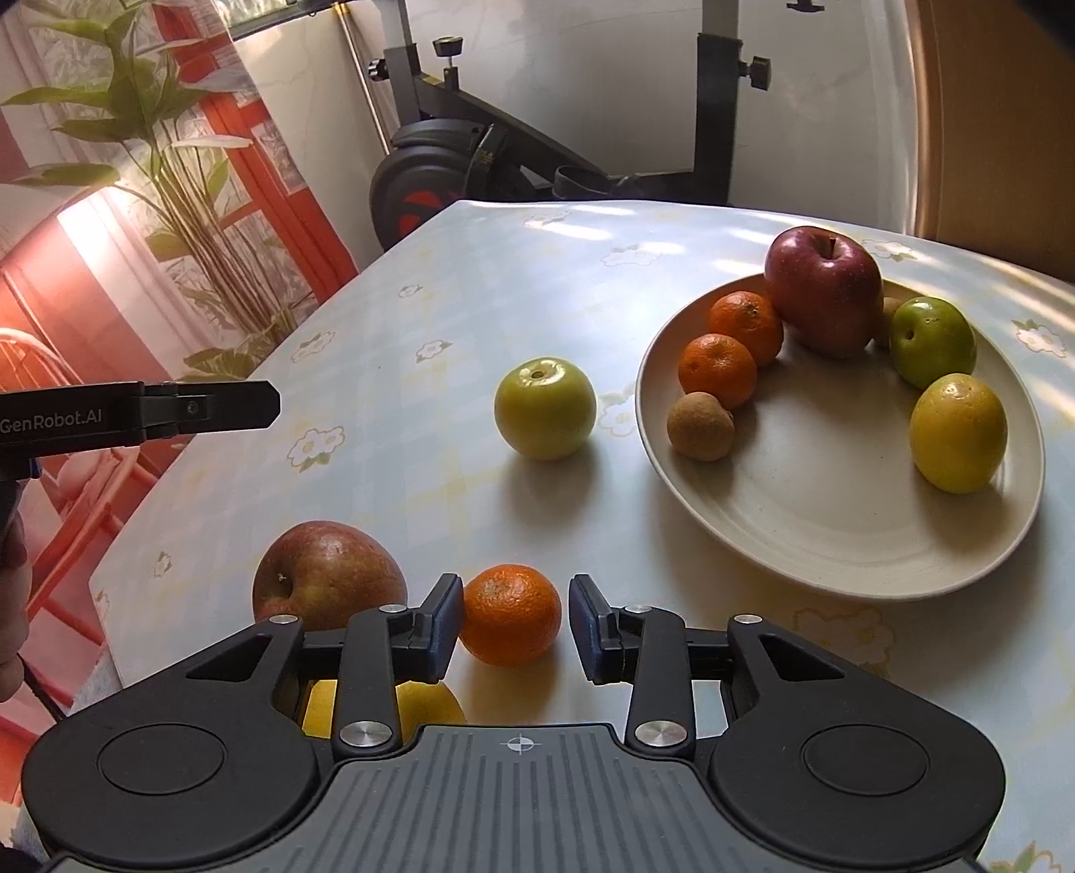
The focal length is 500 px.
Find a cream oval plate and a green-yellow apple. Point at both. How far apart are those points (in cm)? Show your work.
Cream oval plate: pixel (840, 538), depth ≈ 16.3 cm
Green-yellow apple: pixel (546, 407), depth ≈ 21.4 cm
Difference across the image ≈ 12.4 cm
Depth difference = 21.4 - 16.3 = 5.1 cm
Total distance = √(difference across the image² + depth difference²) = √(12.4² + 5.1²) = 13.4 cm
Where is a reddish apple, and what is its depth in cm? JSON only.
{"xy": [330, 571], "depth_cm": 16.6}
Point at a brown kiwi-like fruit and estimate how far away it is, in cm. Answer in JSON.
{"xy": [701, 425], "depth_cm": 19.3}
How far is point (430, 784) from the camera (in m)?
0.05
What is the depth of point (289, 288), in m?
0.75
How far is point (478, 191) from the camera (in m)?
0.83
